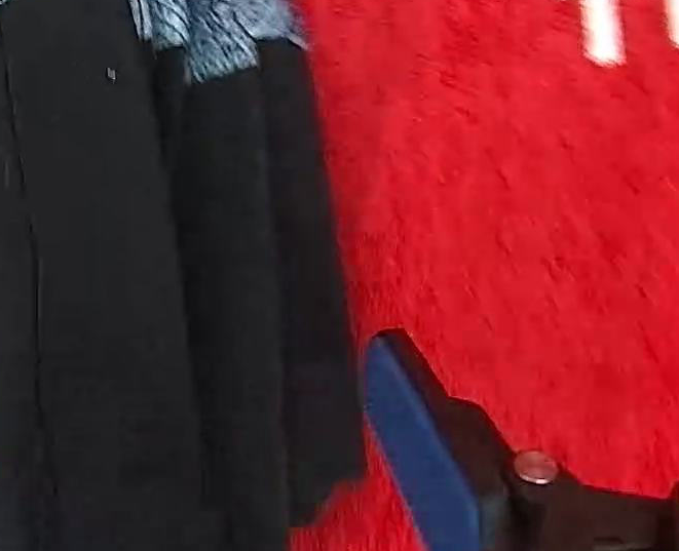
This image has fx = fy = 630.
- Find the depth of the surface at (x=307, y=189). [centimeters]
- Maybe 19.2 centimeters.
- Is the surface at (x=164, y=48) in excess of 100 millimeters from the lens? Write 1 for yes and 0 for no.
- 1
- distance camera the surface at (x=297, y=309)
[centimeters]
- Roughly 18.7 centimeters from the viewpoint.
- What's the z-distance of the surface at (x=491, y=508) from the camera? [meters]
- About 0.080 meters.
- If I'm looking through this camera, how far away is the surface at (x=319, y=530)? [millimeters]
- It's about 186 millimeters away.
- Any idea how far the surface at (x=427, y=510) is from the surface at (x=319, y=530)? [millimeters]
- My estimate is 105 millimeters.
